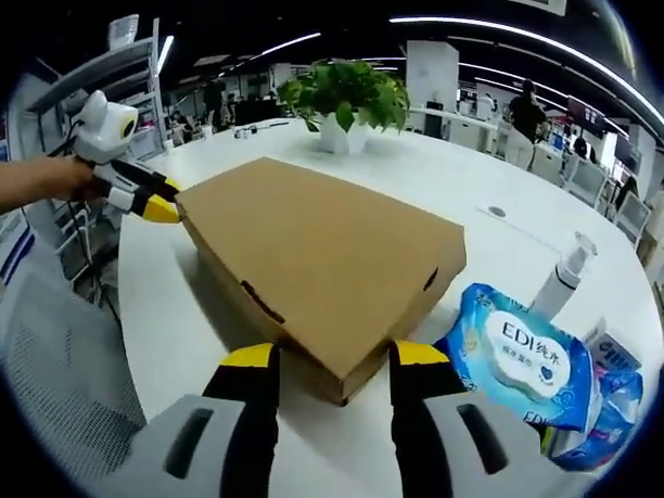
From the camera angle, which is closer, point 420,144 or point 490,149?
point 420,144

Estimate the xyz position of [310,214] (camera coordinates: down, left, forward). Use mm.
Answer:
(-27, 17, 177)

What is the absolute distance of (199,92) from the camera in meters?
4.292

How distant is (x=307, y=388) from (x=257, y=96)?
22.574 feet

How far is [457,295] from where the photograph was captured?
22.4 centimetres

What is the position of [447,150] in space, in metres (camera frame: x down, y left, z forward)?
(-0.366, -0.431, 0.718)

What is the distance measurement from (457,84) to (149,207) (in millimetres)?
5845

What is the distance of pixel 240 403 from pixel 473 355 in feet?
0.502

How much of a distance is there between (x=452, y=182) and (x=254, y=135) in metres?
0.950

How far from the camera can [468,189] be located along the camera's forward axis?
17.55 inches

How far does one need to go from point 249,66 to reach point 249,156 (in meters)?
6.448

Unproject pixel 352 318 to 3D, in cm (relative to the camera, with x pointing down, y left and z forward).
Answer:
(3.2, -0.9, 10.2)

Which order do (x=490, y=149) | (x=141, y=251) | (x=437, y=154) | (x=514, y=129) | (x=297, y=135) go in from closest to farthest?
(x=141, y=251), (x=437, y=154), (x=297, y=135), (x=514, y=129), (x=490, y=149)

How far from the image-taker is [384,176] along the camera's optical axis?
1.601 ft

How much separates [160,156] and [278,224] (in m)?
1.420

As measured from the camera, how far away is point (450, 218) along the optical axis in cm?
34.7

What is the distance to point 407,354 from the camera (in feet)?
0.302

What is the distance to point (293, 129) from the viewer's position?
1.022 meters

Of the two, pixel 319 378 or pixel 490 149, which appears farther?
pixel 490 149

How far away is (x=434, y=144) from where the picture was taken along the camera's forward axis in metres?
0.772

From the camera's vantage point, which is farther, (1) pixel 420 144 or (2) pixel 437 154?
(1) pixel 420 144

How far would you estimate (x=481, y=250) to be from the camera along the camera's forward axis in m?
0.282

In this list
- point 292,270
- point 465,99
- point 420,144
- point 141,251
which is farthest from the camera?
point 465,99
